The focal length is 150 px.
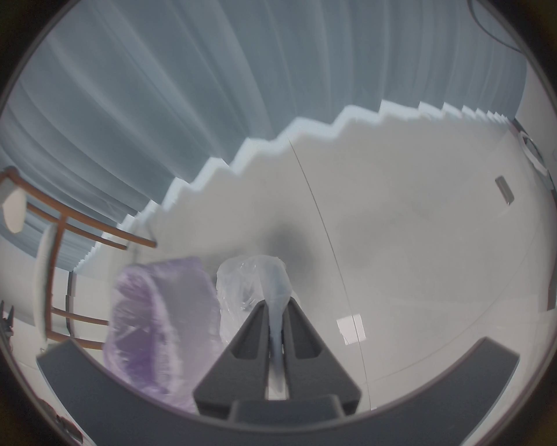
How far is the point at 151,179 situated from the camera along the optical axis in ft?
1.67

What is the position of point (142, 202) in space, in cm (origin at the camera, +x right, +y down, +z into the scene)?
(-67.7, -10.8, 58.8)

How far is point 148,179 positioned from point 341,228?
2.442ft

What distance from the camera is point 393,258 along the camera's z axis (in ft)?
0.96

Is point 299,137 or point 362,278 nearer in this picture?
point 362,278

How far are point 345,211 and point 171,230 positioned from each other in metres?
0.63

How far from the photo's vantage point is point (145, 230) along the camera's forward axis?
1.985 feet

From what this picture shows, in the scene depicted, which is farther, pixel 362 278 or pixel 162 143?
pixel 162 143

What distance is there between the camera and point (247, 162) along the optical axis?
53.8 centimetres

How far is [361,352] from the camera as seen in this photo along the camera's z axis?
237mm

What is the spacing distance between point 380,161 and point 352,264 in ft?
1.07

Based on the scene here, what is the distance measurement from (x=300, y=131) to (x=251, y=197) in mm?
324

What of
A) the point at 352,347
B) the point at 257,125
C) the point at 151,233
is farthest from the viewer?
the point at 151,233

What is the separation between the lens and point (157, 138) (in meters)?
0.37

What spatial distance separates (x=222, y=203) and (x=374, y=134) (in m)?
0.59

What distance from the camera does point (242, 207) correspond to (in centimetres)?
46.5

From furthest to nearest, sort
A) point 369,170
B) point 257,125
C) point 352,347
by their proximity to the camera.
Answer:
point 257,125
point 369,170
point 352,347

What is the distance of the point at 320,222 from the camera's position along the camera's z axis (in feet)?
1.24

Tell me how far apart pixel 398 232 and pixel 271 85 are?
531 mm

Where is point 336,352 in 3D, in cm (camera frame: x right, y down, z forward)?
(13.2, 28.4, 25.4)

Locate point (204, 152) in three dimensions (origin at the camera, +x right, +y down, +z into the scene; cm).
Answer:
(-30.0, -29.3, 54.0)

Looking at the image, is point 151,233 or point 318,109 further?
point 151,233

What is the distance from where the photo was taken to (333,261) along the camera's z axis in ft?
1.09
